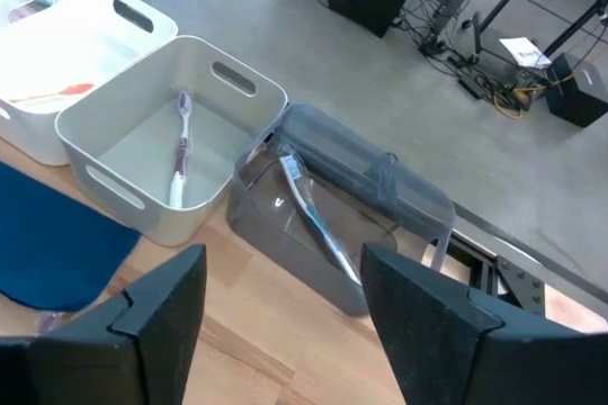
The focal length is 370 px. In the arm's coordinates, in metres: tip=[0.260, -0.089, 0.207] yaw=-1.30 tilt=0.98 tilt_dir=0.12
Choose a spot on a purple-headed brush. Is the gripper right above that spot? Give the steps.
Purple-headed brush: pixel (182, 147)
Spot straight below the gripper: (208, 381)
Error right in the picture ≈ -0.047 m
Error up in the picture ≈ 0.224 m
Picture right, in the arm's axes = (cos(yaw), sin(yaw)) = (cos(-1.30), sin(-1.30)) = (0.267, -0.964)
Picture up, in the arm's axes = (-sin(yaw), cos(yaw)) = (0.964, 0.267)
Move = error right * picture right + error up * picture up = -0.047 * (0.267, -0.964) + 0.224 * (0.964, 0.267) = (0.203, 0.105) m
Target = tip + move = (0.260, -0.089) + (0.203, 0.105) = (0.463, 0.016) m
Length of the move = sqrt(0.203^2 + 0.105^2) = 0.229 m
Lined up (within 0.02 m)? 0.229 >= 0.02, so no
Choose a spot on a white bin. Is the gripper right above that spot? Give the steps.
White bin: pixel (14, 79)
Spot straight below the gripper: (208, 381)
Error right in the picture ≈ -0.231 m
Error up in the picture ≈ 0.278 m
Picture right, in the arm's axes = (cos(yaw), sin(yaw)) = (cos(-1.30), sin(-1.30)) = (0.267, -0.964)
Picture up, in the arm's axes = (-sin(yaw), cos(yaw)) = (0.964, 0.267)
Move = error right * picture right + error up * picture up = -0.231 * (0.267, -0.964) + 0.278 * (0.964, 0.267) = (0.206, 0.297) m
Target = tip + move = (0.260, -0.089) + (0.206, 0.297) = (0.466, 0.208) m
Length of the move = sqrt(0.206^2 + 0.297^2) = 0.361 m
Lined up (within 0.02 m)? 0.361 >= 0.02, so no
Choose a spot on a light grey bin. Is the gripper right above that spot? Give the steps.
Light grey bin: pixel (160, 135)
Spot straight below the gripper: (208, 381)
Error right in the picture ≈ -0.073 m
Error up in the picture ≈ 0.242 m
Picture right, in the arm's axes = (cos(yaw), sin(yaw)) = (cos(-1.30), sin(-1.30)) = (0.267, -0.964)
Picture up, in the arm's axes = (-sin(yaw), cos(yaw)) = (0.964, 0.267)
Move = error right * picture right + error up * picture up = -0.073 * (0.267, -0.964) + 0.242 * (0.964, 0.267) = (0.214, 0.135) m
Target = tip + move = (0.260, -0.089) + (0.214, 0.135) = (0.474, 0.046) m
Length of the move = sqrt(0.214^2 + 0.135^2) = 0.253 m
Lined up (within 0.02 m)? 0.253 >= 0.02, so no
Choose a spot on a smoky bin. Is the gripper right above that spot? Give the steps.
Smoky bin: pixel (350, 226)
Spot straight below the gripper: (208, 381)
Error right in the picture ≈ 0.146 m
Error up in the picture ≈ 0.162 m
Picture right, in the arm's axes = (cos(yaw), sin(yaw)) = (cos(-1.30), sin(-1.30)) = (0.267, -0.964)
Picture up, in the arm's axes = (-sin(yaw), cos(yaw)) = (0.964, 0.267)
Move = error right * picture right + error up * picture up = 0.146 * (0.267, -0.964) + 0.162 * (0.964, 0.267) = (0.195, -0.097) m
Target = tip + move = (0.260, -0.089) + (0.195, -0.097) = (0.455, -0.186) m
Length of the move = sqrt(0.195^2 + (-0.097)^2) = 0.218 m
Lined up (within 0.02 m)? 0.218 >= 0.02, so no
